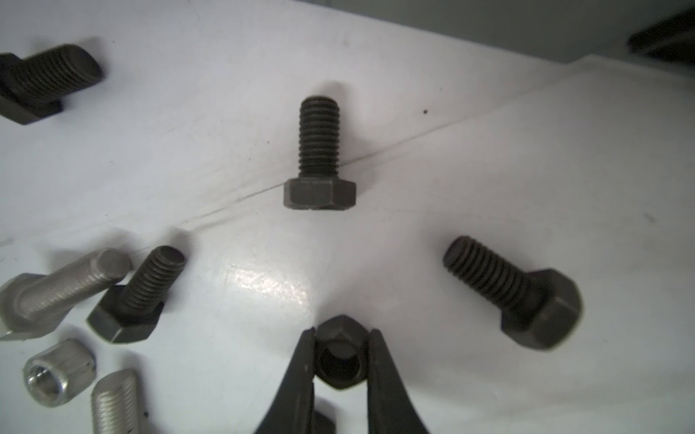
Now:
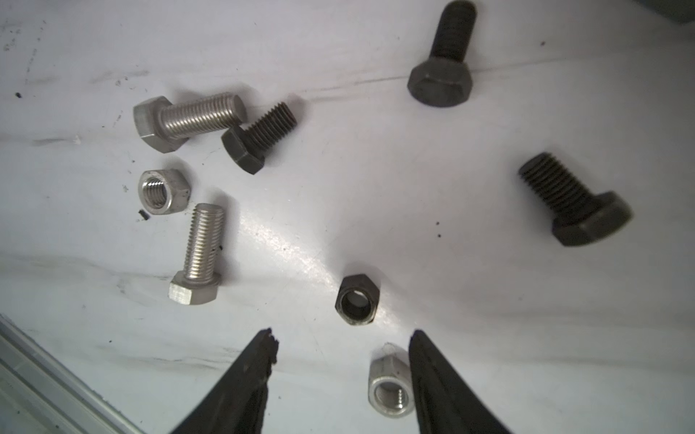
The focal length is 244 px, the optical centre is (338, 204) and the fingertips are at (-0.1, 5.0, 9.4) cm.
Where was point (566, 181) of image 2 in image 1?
[498, 269]
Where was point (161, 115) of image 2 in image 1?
[18, 301]
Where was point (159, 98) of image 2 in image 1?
[17, 278]
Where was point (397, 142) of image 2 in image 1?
[302, 255]
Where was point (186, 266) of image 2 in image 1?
out of view
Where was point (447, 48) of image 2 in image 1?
[314, 157]
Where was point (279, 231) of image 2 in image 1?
[204, 381]
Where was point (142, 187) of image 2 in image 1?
[29, 382]
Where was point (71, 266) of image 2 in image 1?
out of view
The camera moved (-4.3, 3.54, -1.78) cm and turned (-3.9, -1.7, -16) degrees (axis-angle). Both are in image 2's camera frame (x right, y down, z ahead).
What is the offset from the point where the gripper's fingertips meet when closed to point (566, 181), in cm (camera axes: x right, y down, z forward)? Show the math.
Match in image 1: (498, 269)
Lens distortion: small
Without the rotation = (498, 269) rotated by (3.9, 1.7, 16) degrees = (483, 295)
Parallax in y = 295 − 181 = 114 px
Pixels from centre = 295 − 204 = 91 px
Depth = (focal length × move down − pixels from centre × move ahead) / parallax = (244 × 3.54 − 91 × (-1.78)) / 114 = (863.76 − (-161.98)) / 114 = 1025.74 / 114 = 9.0 cm
Right of the camera = (x − centre x) × depth / focal length = (566 − 338) × 9.0 / 244 = 8.4 cm
Down from the camera = (y − centre y) × depth / focal length = (181 − 204) × 9.0 / 244 = -0.8 cm
From the fingertips = (right, down, depth) − fingertips = (8.4, -0.8, 9.0) − (-0.1, 5.0, 9.4) = (8.5, -5.8, -0.4) cm
Is that point where the fingertips would close? no
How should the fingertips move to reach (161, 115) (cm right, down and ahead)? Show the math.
Match in image 1: (18, 301)
Lens distortion: small
Without the rotation = (18, 301) rotated by (3.9, 1.7, 16) degrees = (29, 194)
Parallax in x = 29 − 161 = -132 px
Pixels from centre = 29 − 338 = -309 px
Depth = (focal length × move right − pixels from centre × move ahead) / parallax = (244 × (-4.3) − (-309) × (-1.78)) / (-132) = (-1049.2 − 550.02) / (-132) = -1599.22 / (-132) = 12.1 cm
Right of the camera ≈ -8.8 cm
Down from the camera ≈ -4.2 cm
From the fingertips = (right, down, depth) − fingertips = (-8.8, -4.2, 12.1) − (-0.1, 5.0, 9.4) = (-8.7, -9.2, 2.7) cm
Is that point where the fingertips would close? no
